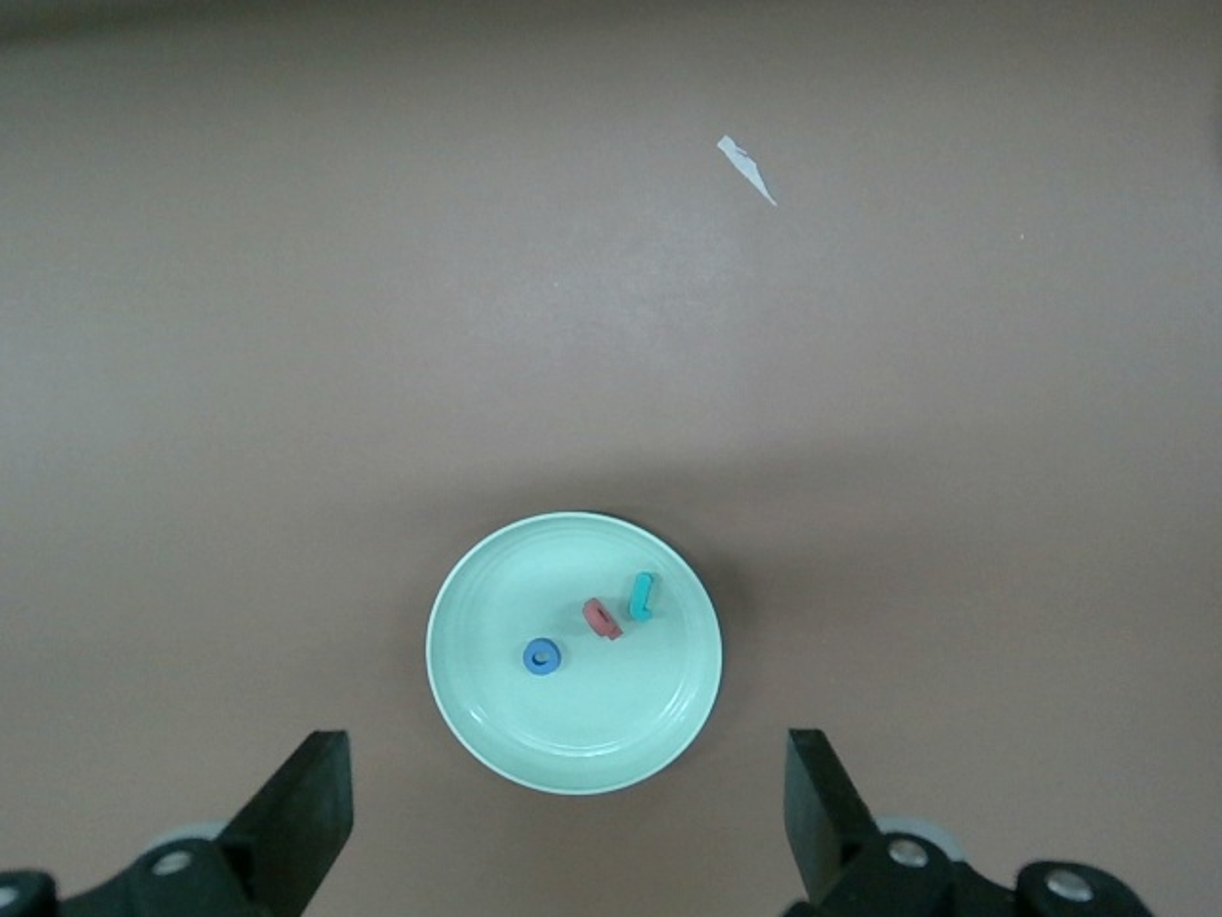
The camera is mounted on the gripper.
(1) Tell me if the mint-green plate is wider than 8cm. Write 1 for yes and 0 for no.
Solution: 1
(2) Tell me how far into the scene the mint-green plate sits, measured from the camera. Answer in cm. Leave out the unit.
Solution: 51.8
